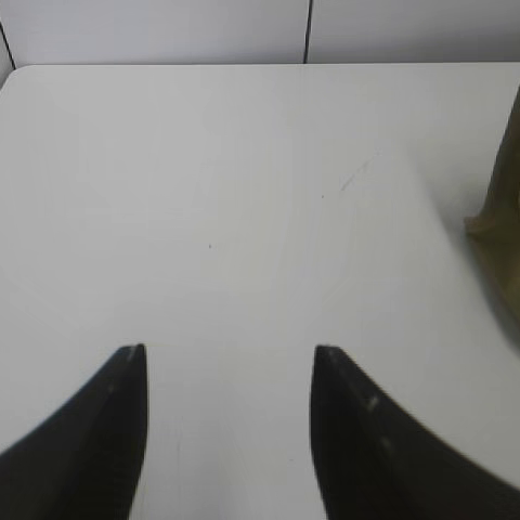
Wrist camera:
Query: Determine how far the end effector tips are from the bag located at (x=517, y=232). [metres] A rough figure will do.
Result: 0.38
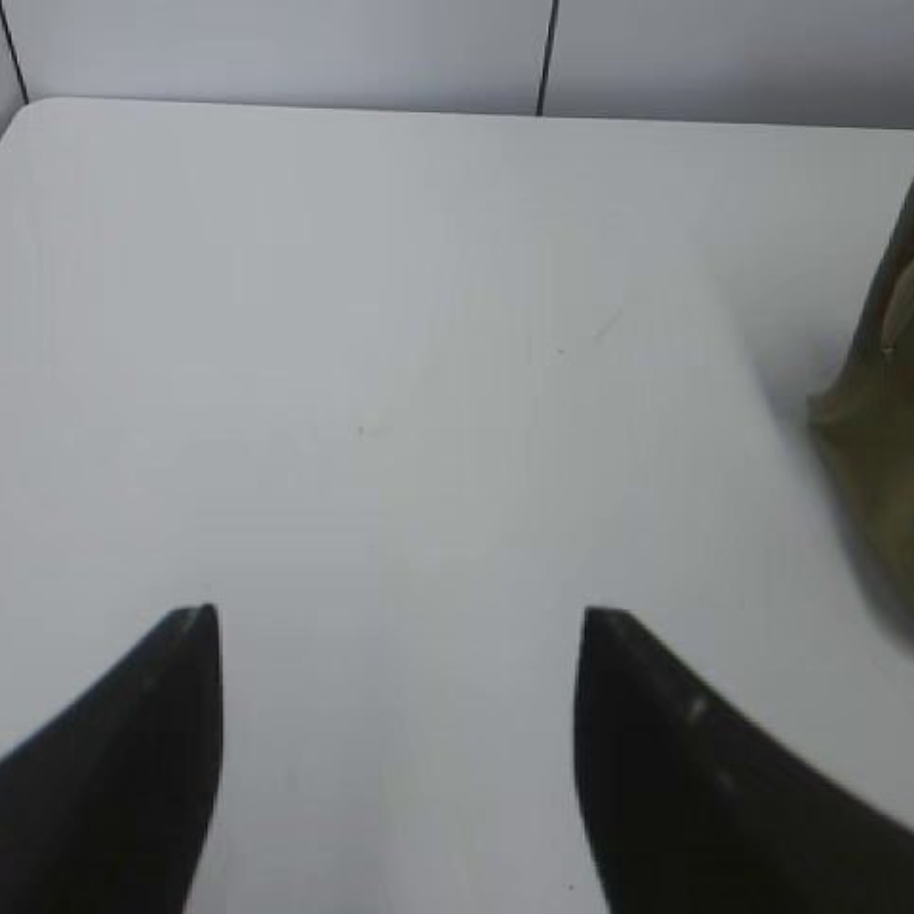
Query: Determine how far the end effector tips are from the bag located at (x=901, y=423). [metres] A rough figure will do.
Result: 0.38
